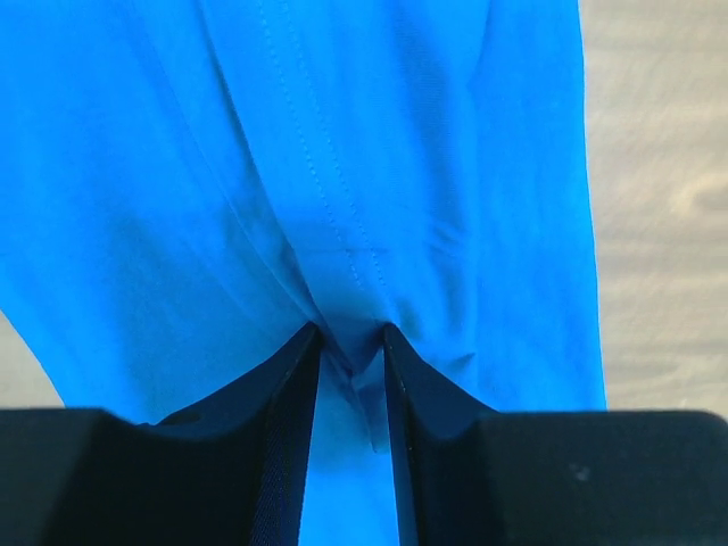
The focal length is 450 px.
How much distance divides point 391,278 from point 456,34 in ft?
0.243

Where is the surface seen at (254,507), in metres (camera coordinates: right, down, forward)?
(-0.017, 0.034, 0.066)

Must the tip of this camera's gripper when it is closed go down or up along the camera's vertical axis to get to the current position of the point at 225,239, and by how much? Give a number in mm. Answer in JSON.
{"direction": "up", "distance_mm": 29}

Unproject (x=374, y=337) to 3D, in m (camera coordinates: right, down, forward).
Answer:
(0.003, 0.019, 0.150)

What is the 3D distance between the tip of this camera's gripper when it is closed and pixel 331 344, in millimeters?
8

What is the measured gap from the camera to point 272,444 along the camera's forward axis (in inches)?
3.04

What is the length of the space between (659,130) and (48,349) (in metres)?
0.216

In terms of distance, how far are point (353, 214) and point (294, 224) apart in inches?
0.72

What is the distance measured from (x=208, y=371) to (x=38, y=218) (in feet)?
0.220

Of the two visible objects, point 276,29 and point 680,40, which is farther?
point 680,40

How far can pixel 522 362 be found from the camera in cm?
16.4

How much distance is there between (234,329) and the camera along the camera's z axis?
146 millimetres

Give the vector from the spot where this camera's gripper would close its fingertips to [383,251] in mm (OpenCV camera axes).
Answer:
(11, -25, -7)

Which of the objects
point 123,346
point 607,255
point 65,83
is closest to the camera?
point 65,83

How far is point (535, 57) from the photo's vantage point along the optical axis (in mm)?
133

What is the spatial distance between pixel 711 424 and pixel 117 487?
48 mm

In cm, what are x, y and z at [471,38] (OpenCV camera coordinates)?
(3.0, -7.0, 12.8)

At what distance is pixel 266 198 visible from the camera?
133mm

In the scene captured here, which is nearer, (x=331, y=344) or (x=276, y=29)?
(x=276, y=29)

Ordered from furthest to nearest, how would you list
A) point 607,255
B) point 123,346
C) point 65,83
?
point 607,255 > point 123,346 > point 65,83

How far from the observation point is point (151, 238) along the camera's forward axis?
5.25 inches

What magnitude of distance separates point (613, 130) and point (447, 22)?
71mm

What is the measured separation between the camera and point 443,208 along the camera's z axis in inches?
5.55

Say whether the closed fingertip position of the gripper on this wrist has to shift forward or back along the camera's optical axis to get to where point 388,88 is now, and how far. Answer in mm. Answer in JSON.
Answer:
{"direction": "back", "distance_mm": 20}

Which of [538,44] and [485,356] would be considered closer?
[538,44]

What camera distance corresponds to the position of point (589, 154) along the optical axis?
0.500ft

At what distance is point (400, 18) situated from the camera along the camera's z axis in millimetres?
123
